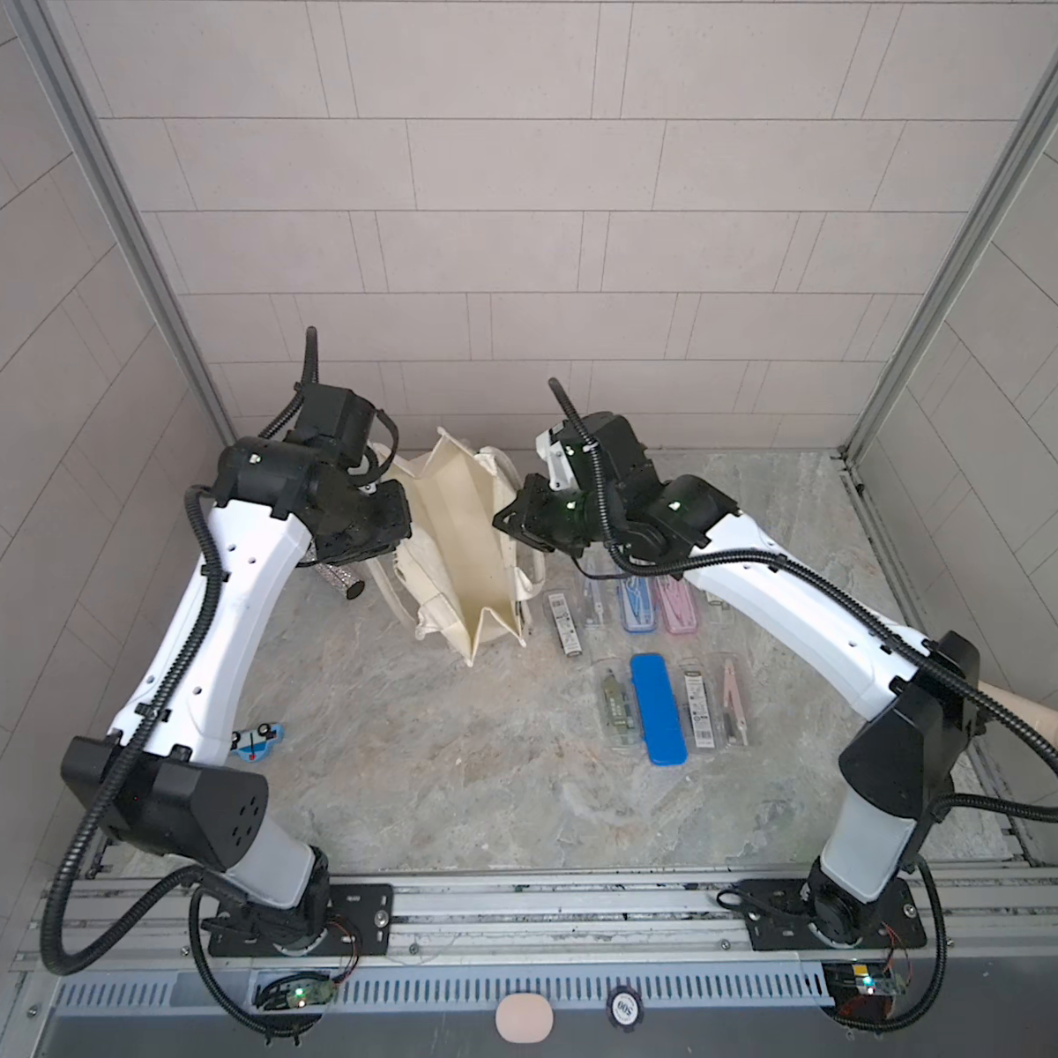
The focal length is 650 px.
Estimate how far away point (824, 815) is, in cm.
81.0
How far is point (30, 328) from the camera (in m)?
0.750
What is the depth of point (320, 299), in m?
1.001
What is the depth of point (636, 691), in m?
0.915
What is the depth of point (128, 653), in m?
0.899
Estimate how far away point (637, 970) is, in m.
0.708
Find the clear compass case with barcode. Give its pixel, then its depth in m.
(699, 688), 0.903 m
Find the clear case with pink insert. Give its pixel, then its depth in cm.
(735, 718), 88.1 cm
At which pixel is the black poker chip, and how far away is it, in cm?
(624, 1008), 68.3 cm
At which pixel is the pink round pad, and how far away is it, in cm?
(525, 1019), 66.1 cm
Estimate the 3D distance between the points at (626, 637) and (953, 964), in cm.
50.9
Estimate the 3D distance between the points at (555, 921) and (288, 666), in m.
0.486
